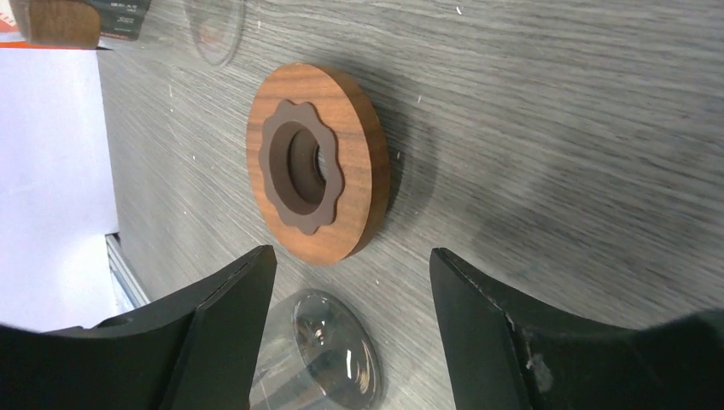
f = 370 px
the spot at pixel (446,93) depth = 14.8 cm.
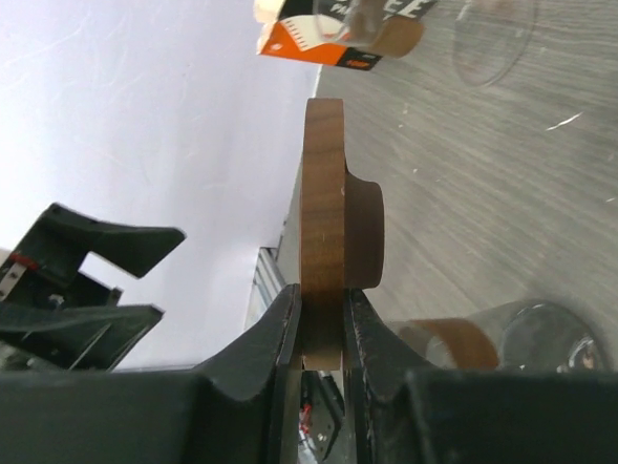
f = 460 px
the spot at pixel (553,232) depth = 28.4 cm.
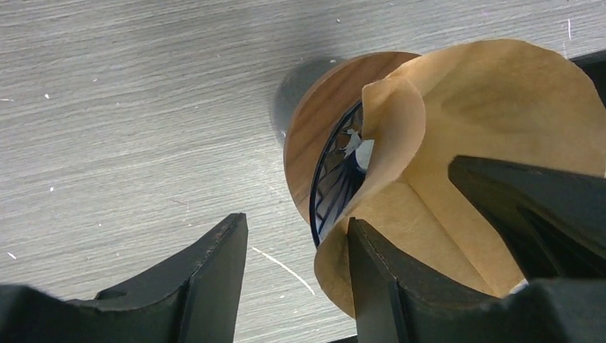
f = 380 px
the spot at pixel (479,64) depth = 12.4 cm.
